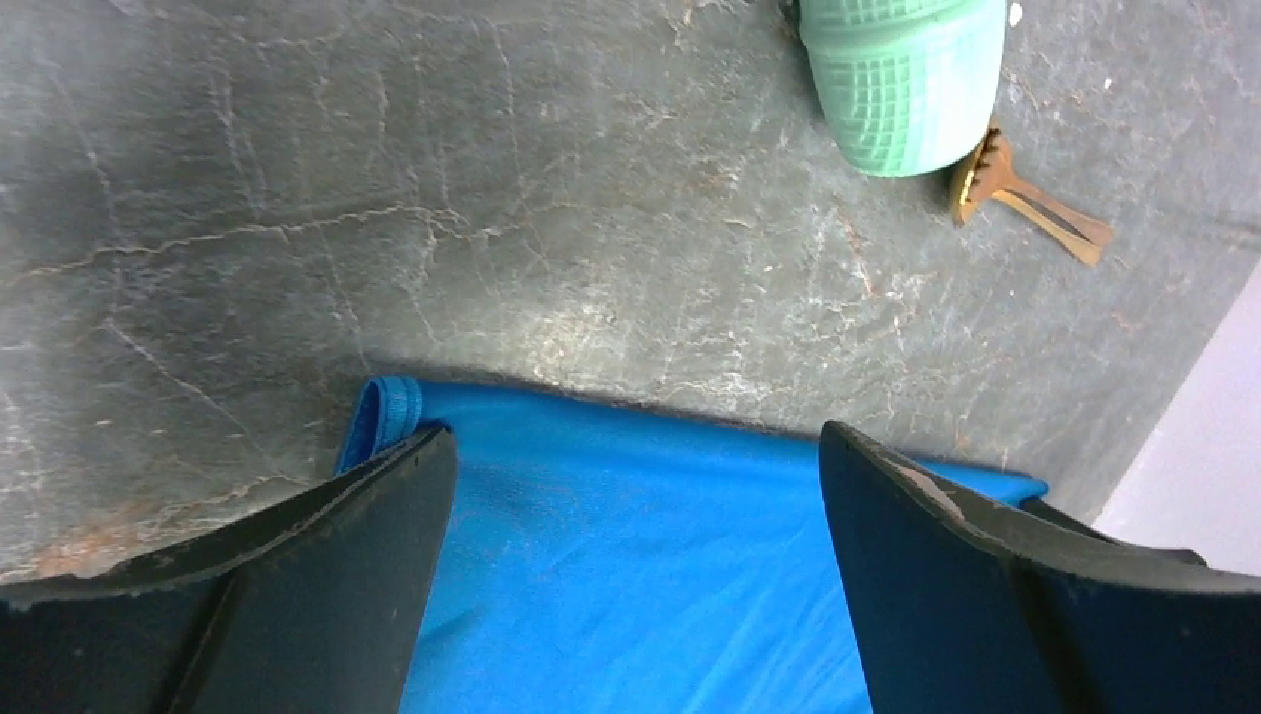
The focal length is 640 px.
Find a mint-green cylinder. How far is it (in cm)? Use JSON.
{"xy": [904, 52], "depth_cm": 13.6}
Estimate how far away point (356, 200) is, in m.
0.119
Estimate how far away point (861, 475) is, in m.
0.119
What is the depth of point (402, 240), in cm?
12.7
